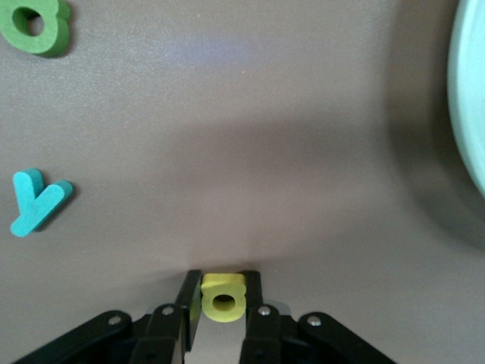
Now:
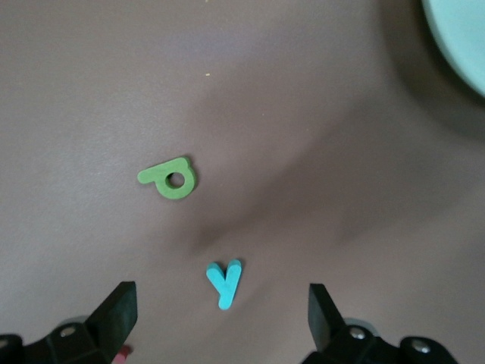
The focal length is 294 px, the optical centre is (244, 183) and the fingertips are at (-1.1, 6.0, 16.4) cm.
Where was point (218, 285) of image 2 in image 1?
[22, 200]
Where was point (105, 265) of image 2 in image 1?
out of view
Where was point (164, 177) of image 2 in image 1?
[14, 5]
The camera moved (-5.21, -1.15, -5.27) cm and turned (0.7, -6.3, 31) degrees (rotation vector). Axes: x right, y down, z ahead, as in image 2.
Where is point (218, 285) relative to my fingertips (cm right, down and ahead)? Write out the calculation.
Match in image 1: (22, 200)
Lens distortion: small
Without the rotation = (22, 200) rotated by (-0.7, 6.3, -31) degrees = (105, 299)
Disparity in x = 105 - 218 = -113 px
Pixels from centre = 105 - 244 = -139 px
Depth = (focal length · move right - pixels from centre · move ahead) / disparity = (294 · (-5.21) - (-139) · (-5.27)) / (-113) = (-1531.74 - 732.53) / (-113) = -2264.27 / (-113) = 20.0 cm
Right of the camera = (x - centre x) · depth / focal length = (218 - 244) · 20.0 / 294 = -1.8 cm
Down from the camera = (y - centre y) · depth / focal length = (285 - 183) · 20.0 / 294 = 6.9 cm
From the fingertips = (right, down, depth) - fingertips = (-1.8, 6.9, 20.0) - (-1.1, 6.0, 16.4) = (-0.7, 0.9, 3.6) cm
Between the fingers? no
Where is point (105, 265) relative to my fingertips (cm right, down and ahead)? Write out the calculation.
Match in image 1: out of view, so can't triangulate
Depth by eye ≈ 19.9 cm
Right of the camera = (x - centre x) · depth / focal length = (105 - 244) · 19.9 / 294 = -9.4 cm
Down from the camera = (y - centre y) · depth / focal length = (265 - 183) · 19.9 / 294 = 5.6 cm
From the fingertips = (right, down, depth) - fingertips = (-9.4, 5.6, 19.9) - (-1.1, 6.0, 16.4) = (-8.3, -0.4, 3.5) cm
Between the fingers? no
